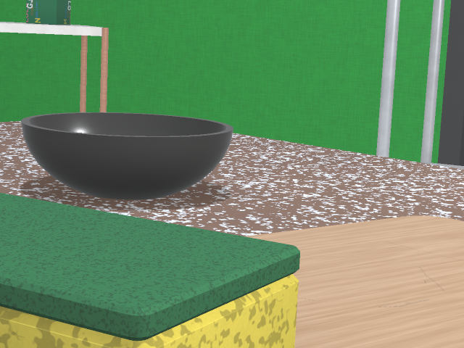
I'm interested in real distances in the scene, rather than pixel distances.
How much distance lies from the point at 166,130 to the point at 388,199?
114 millimetres

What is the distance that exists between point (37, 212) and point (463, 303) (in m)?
0.12

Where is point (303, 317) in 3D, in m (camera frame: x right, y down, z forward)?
(0.019, 0.039, 0.255)

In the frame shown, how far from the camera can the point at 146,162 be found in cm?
38.3

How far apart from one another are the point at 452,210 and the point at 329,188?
2.62 inches

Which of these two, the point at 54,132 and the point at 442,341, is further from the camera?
the point at 54,132

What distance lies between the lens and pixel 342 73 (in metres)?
2.98

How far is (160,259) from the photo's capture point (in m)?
0.20

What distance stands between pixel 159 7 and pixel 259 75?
43.9cm

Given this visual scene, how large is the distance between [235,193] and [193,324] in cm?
25.5

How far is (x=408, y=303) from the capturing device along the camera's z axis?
0.27 metres

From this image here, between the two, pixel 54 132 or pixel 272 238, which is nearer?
pixel 272 238

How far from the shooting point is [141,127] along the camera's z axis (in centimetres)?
46.7

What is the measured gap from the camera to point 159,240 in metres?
0.22

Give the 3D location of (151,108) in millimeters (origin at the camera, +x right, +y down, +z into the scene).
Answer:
(-281, -230, 3294)

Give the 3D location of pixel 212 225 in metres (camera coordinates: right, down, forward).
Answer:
(-0.007, 0.020, 0.364)

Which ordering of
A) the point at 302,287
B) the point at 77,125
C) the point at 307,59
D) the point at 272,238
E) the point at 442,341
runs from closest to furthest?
the point at 442,341
the point at 302,287
the point at 272,238
the point at 77,125
the point at 307,59

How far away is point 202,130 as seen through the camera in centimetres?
45.2

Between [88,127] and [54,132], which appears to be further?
[88,127]

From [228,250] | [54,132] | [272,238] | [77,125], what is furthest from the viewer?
[77,125]

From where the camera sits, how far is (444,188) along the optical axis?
477 millimetres

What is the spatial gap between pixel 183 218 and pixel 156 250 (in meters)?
0.17

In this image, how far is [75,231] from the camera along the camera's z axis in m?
0.22
